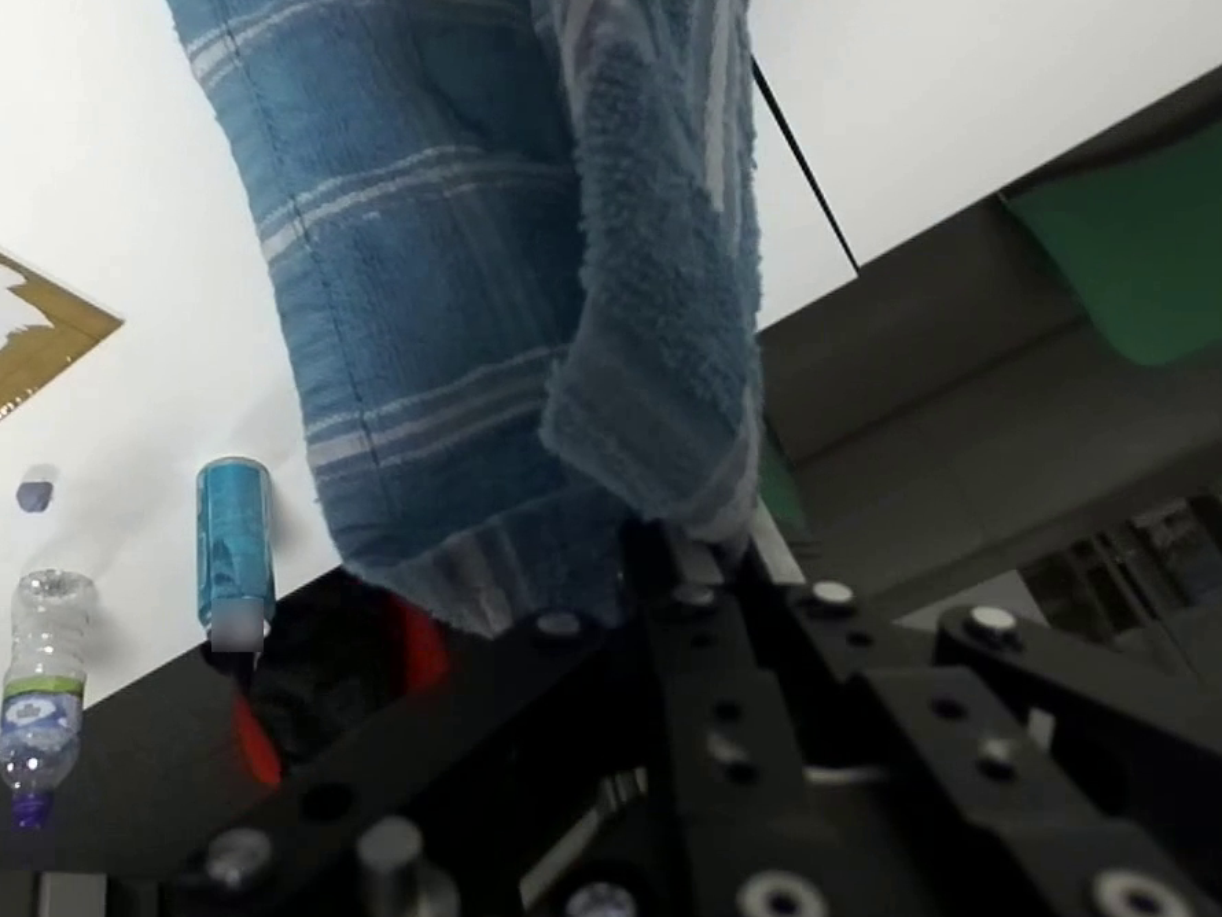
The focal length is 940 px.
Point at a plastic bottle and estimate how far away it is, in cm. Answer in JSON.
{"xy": [52, 595], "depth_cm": 96.9}
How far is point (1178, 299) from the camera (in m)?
1.05
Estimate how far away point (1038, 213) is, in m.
1.14
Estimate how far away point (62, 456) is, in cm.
82.4
